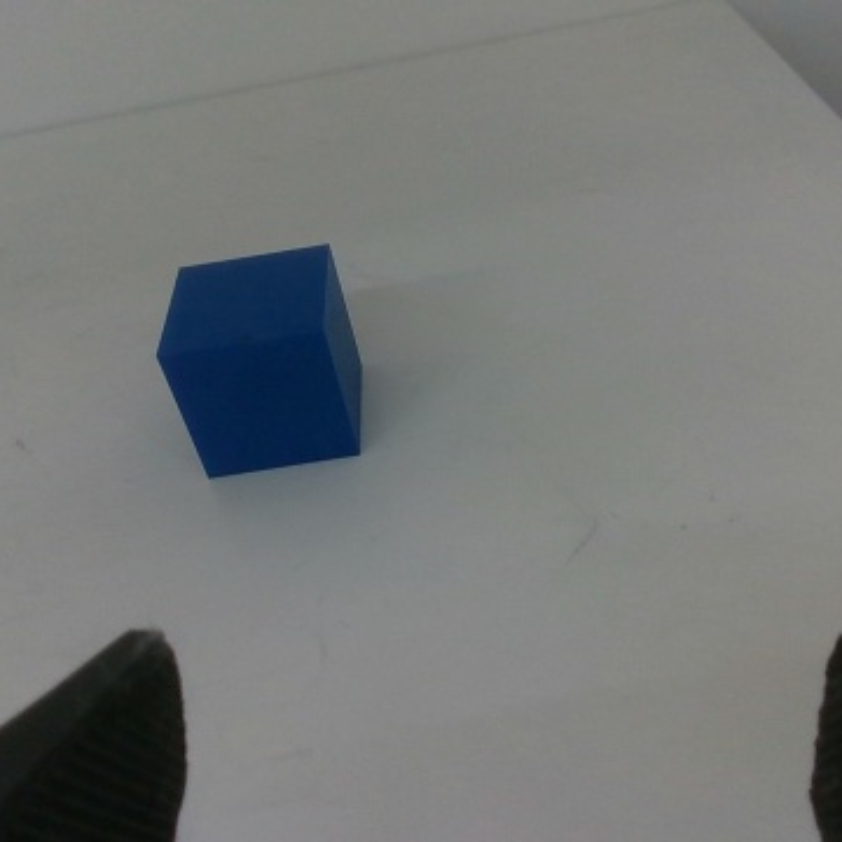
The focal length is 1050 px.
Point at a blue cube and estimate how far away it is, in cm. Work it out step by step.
Pixel: (256, 354)
Edge pixels: (243, 260), (275, 465)
Size in pixels = sqrt((275 - 243)^2 + (465 - 260)^2) = 207 px
Real size: about 6.7 cm
Distance from the camera = focal length * real size / size in pixels = 1050 * 6.7 / 207 = 34.0 cm
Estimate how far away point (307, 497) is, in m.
0.33
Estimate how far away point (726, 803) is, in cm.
23.2
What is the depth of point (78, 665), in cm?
29.3
